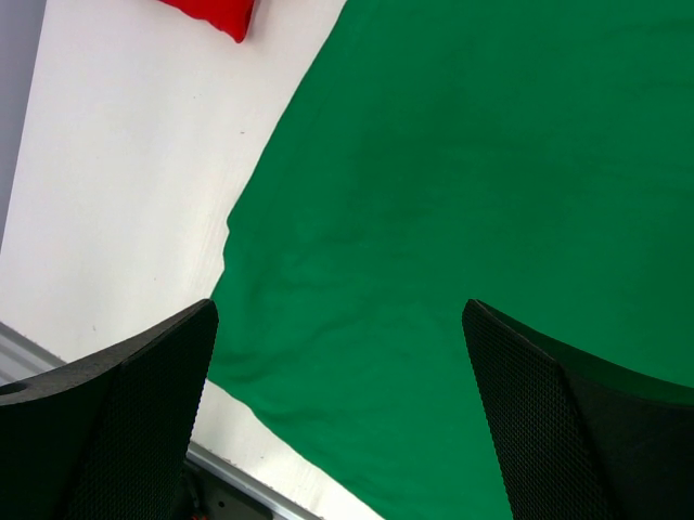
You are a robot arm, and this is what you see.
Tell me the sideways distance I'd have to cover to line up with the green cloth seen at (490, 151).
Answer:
Right 10.5 centimetres.
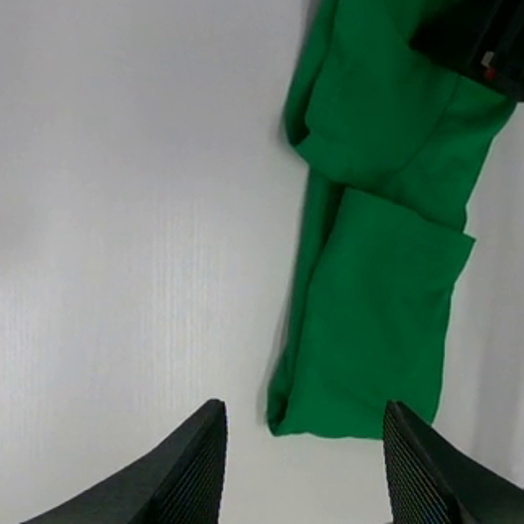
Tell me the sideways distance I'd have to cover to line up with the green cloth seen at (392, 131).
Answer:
Right 6.4 centimetres.
